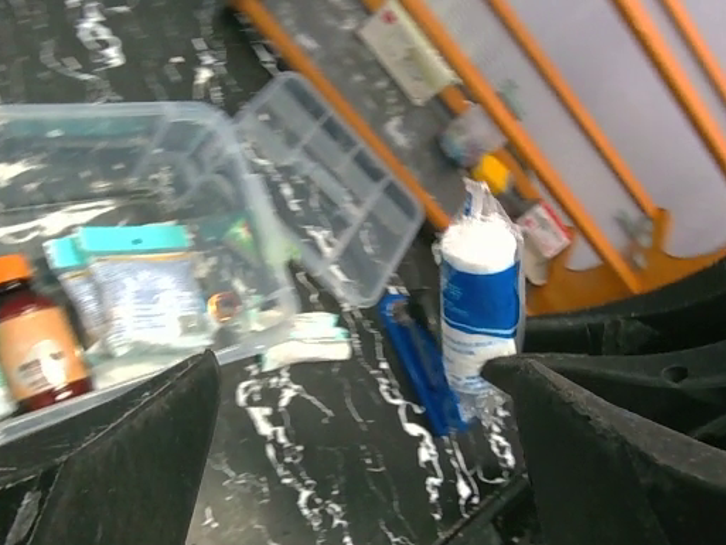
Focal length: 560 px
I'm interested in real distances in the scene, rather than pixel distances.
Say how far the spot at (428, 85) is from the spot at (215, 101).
Roughly 26.3cm.
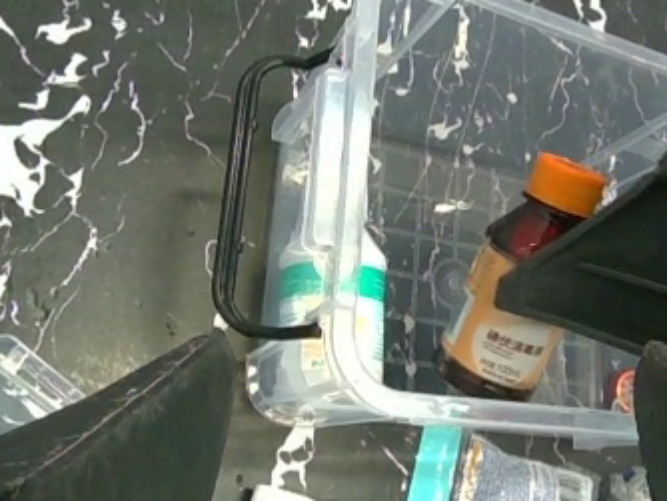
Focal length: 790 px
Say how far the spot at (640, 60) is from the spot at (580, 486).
Roughly 21.1cm.
